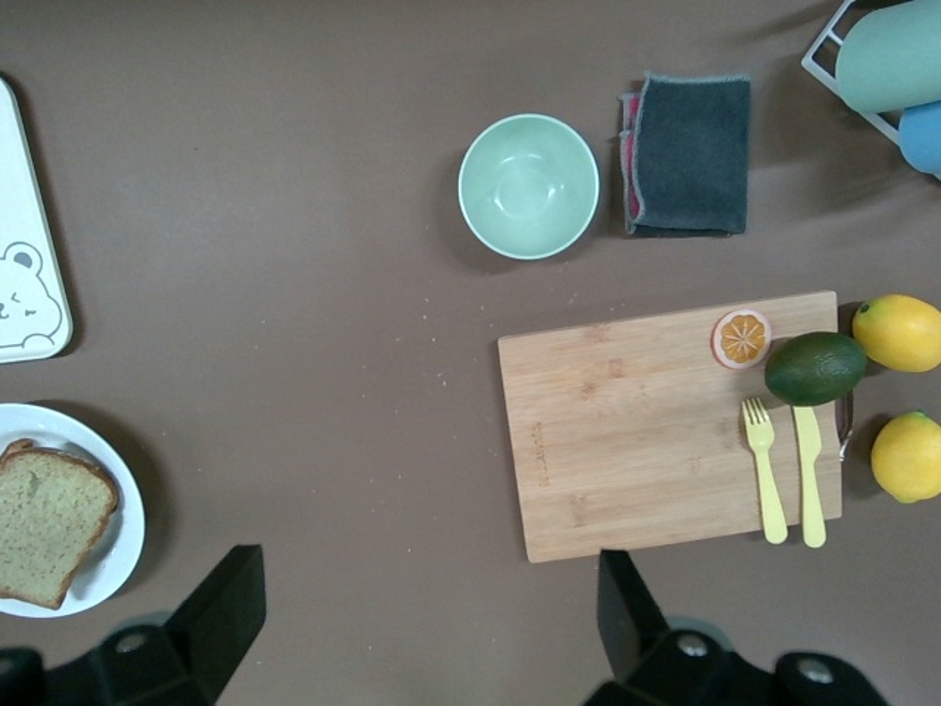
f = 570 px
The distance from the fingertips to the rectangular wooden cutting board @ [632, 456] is 44 cm.
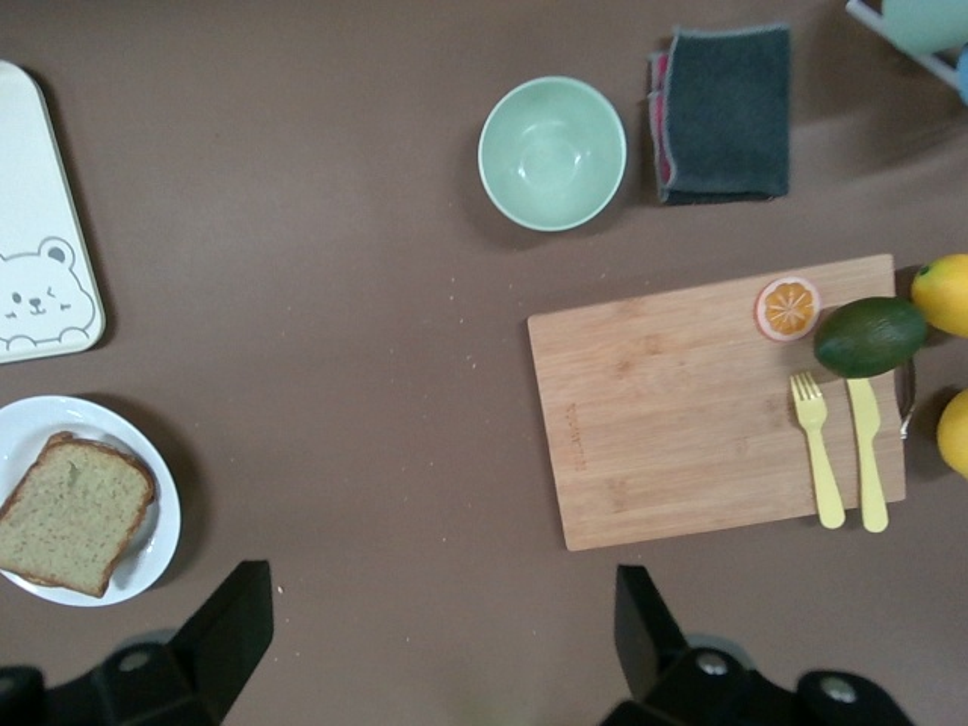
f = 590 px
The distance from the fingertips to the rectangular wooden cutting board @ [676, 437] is 44 cm.
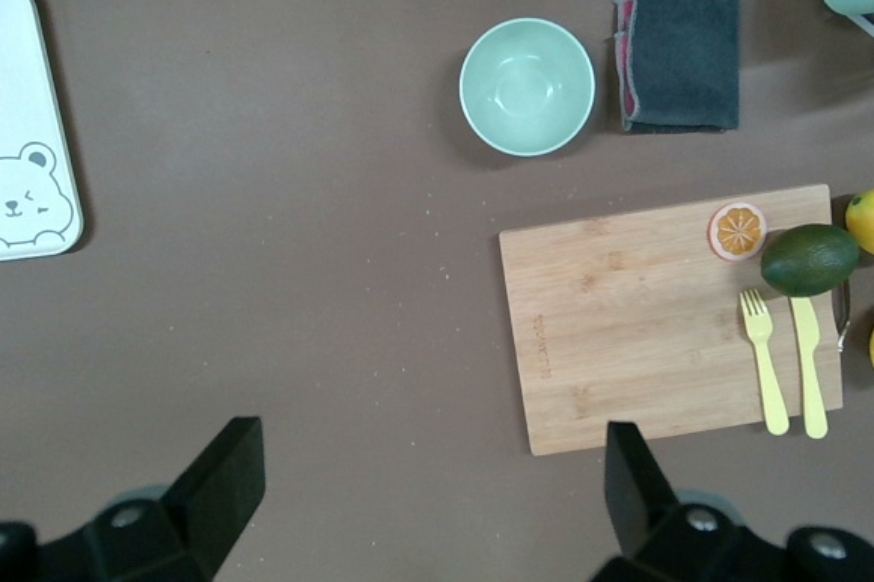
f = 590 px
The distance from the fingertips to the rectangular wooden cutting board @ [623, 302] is 45 cm.
